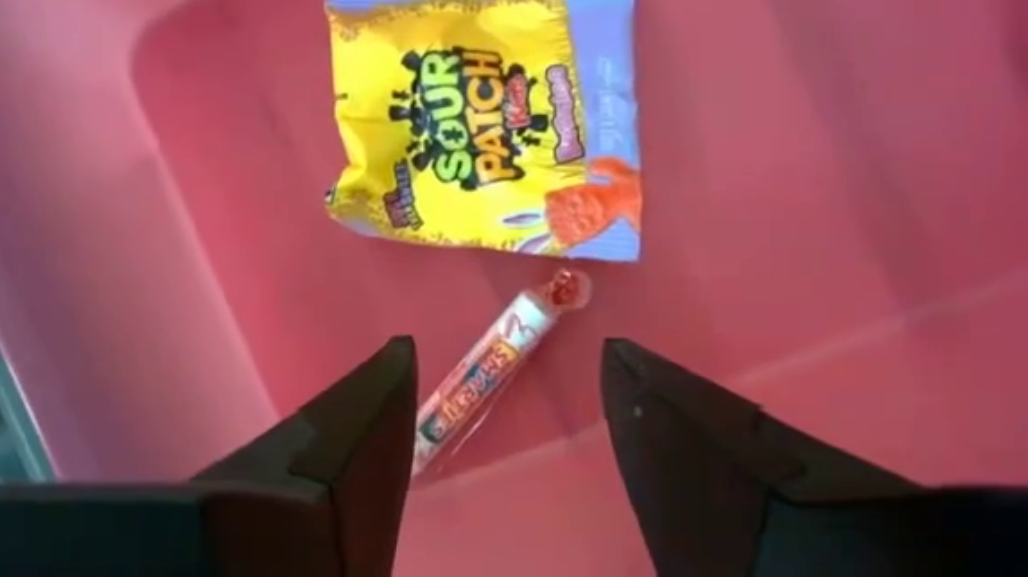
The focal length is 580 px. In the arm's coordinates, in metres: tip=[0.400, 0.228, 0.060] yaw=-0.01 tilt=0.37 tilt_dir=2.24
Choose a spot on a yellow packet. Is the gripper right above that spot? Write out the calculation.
Yellow packet: at (481, 111)
Spot straight below the gripper: (542, 316)
Error right in the image ≈ -0.015 m
Error up in the image ≈ 0.055 m
Image right, in the arm's axes = (cos(yaw), sin(yaw)) = (cos(-0.01), sin(-0.01)) = (1.000, -0.010)
Image up, in the arm's axes = (-sin(yaw), cos(yaw)) = (0.010, 1.000)
Move = error right × image right + error up × image up = -0.015 × (1.000, -0.010) + 0.055 × (0.010, 1.000) = (-0.014, 0.055) m
Goal = tip + move = (0.400, 0.228) + (-0.014, 0.055) = (0.386, 0.283) m
Distance to move = √((-0.014)² + 0.055²) = 0.057 m
Lined up (within 0.02 m)? 0.057 ≥ 0.02, so no
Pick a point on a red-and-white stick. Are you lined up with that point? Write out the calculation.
Red-and-white stick: at (481, 382)
Spot straight below the gripper: (542, 316)
Error right in the image ≈ -0.017 m
Error up in the image ≈ -0.020 m
Image right, in the arm's axes = (cos(yaw), sin(yaw)) = (cos(-0.01), sin(-0.01)) = (1.000, -0.010)
Image up, in the arm's axes = (-sin(yaw), cos(yaw)) = (0.010, 1.000)
Move = error right × image right + error up × image up = -0.017 × (1.000, -0.010) + (-0.020) × (0.010, 1.000) = (-0.017, -0.020) m
Goal = tip + move = (0.400, 0.228) + (-0.017, -0.020) = (0.383, 0.208) m
Distance to move = √((-0.017)² + (-0.020)²) = 0.026 m
Lined up (within 0.02 m)? 0.026 ≥ 0.02, so no
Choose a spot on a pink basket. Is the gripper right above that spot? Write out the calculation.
Pink basket: at (813, 167)
Spot straight below the gripper: (542, 316)
Error right in the image ≈ 0.071 m
Error up in the image ≈ 0.040 m
Image right, in the arm's axes = (cos(yaw), sin(yaw)) = (cos(-0.01), sin(-0.01)) = (1.000, -0.010)
Image up, in the arm's axes = (-sin(yaw), cos(yaw)) = (0.010, 1.000)
Move = error right × image right + error up × image up = 0.071 × (1.000, -0.010) + 0.040 × (0.010, 1.000) = (0.071, 0.039) m
Goal = tip + move = (0.400, 0.228) + (0.071, 0.039) = (0.471, 0.267) m
Distance to move = √(0.071² + 0.039²) = 0.081 m
Lined up (within 0.02 m)? 0.081 ≥ 0.02, so no
